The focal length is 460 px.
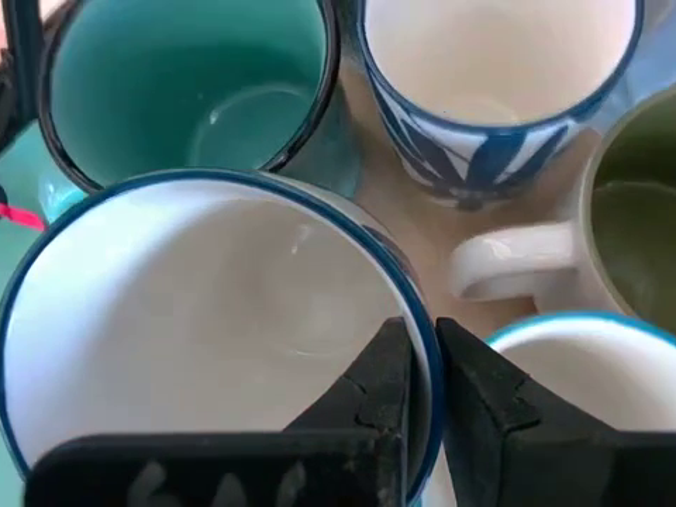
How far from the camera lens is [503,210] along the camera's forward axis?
22.2cm

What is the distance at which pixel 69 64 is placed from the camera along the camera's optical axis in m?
0.18

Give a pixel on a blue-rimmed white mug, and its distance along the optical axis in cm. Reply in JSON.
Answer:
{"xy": [207, 338], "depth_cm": 14.0}

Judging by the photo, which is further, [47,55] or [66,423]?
[47,55]

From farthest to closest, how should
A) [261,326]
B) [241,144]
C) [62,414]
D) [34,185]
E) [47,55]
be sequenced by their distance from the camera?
[34,185], [241,144], [47,55], [261,326], [62,414]

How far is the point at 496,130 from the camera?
12.8 cm

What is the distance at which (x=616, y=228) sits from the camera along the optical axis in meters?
0.21

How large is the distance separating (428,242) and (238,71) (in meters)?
0.13

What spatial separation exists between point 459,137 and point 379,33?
44 mm

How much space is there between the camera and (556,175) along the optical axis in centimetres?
22.0

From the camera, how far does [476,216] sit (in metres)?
0.23

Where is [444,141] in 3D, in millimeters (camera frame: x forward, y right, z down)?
(140, 33, -35)

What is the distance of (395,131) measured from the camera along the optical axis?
6.33 inches

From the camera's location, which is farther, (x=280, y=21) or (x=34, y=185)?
(x=34, y=185)

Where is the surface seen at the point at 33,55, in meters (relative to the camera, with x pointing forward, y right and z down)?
(0.440, -0.276, -0.180)

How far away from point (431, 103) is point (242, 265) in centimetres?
7.7

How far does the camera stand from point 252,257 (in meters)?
0.14

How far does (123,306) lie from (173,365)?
0.02 metres
